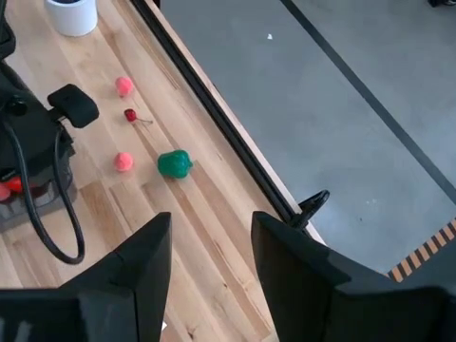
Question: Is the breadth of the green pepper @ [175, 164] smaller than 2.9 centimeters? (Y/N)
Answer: N

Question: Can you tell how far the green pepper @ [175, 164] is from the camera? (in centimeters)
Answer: 51.0 centimeters or so.

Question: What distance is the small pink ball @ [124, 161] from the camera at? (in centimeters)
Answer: About 51.8 centimeters from the camera.

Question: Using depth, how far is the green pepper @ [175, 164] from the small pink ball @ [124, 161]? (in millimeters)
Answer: Best guess: 86 millimeters.

